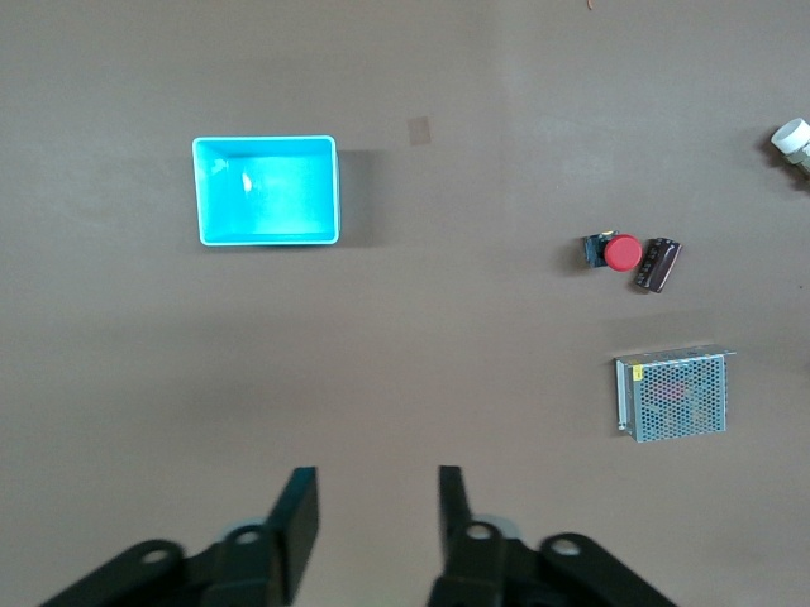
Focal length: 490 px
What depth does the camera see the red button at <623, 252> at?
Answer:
About 50.7 cm
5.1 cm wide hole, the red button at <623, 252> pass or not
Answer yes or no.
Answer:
Yes
